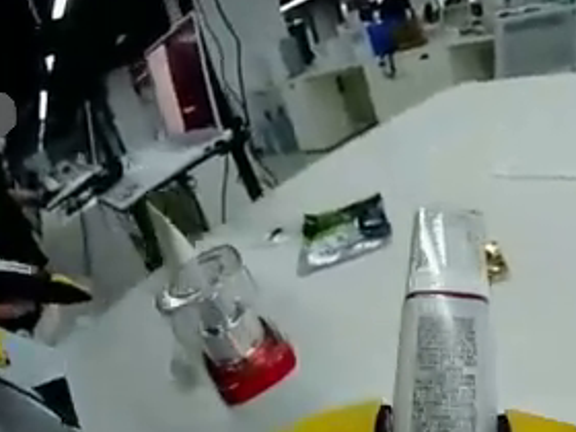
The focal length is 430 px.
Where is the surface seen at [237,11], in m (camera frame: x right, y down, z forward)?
(-0.697, -2.161, 4.385)

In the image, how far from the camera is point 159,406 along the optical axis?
1.282ft

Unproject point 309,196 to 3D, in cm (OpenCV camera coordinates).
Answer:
(3.7, -3.3, 74.1)

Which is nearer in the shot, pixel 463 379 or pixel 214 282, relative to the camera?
pixel 463 379

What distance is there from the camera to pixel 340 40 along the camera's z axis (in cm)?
351.0

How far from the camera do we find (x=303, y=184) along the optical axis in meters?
0.821

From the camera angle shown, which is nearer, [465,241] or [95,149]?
[465,241]

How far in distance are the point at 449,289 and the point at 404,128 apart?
0.835 metres

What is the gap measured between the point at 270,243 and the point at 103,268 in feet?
5.046

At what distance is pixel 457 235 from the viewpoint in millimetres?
141

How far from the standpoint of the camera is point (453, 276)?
0.422 ft

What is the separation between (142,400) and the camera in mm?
412

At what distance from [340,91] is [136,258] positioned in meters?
2.728

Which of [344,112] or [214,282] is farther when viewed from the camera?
[344,112]

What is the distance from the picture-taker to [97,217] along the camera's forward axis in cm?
188.4

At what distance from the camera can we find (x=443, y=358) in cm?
10.9

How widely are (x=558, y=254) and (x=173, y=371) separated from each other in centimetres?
40.1

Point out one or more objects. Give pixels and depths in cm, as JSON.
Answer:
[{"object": "jar", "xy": [225, 326], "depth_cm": 16.2}]
